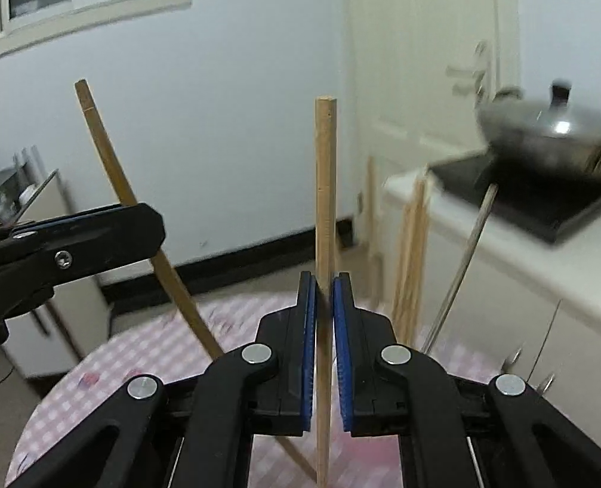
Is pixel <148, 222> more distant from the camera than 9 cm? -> Yes
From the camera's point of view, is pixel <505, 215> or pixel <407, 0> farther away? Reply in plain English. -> When pixel <407, 0> and pixel <505, 215> are compared by camera distance, the farther is pixel <407, 0>.
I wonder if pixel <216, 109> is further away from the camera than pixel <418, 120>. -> Yes
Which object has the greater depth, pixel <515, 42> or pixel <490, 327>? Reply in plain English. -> Out of pixel <515, 42> and pixel <490, 327>, the one further from the camera is pixel <515, 42>.
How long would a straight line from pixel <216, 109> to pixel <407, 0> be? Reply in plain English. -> Pixel <407, 0> lies at a distance from pixel <216, 109> of about 89.9 cm.
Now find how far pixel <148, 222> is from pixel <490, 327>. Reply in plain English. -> Pixel <490, 327> and pixel <148, 222> sit about 50.7 cm from each other.
